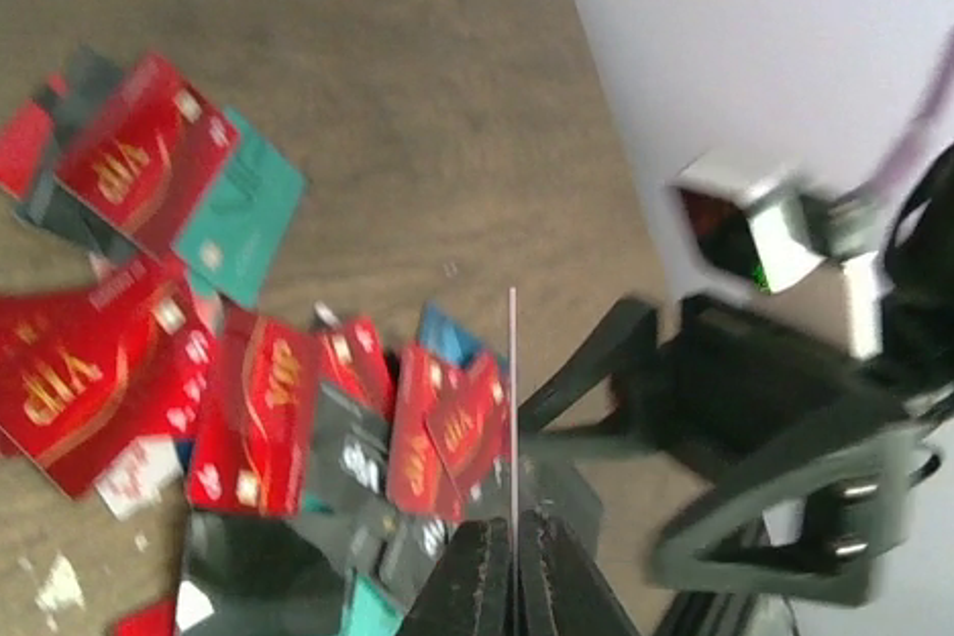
Can you estimate how long the red card seen at [263, 388] is?
=> 0.084 metres
Checking: how far is the red card seen at [263, 388] from my camera right now?
=> 0.348 metres
What's the distance from my viewpoint to the teal card seen at [231, 237]?
=> 0.361 metres
How distant is the red card seen at [263, 388] from the teal card seen at [231, 237]?
=> 0.070 metres
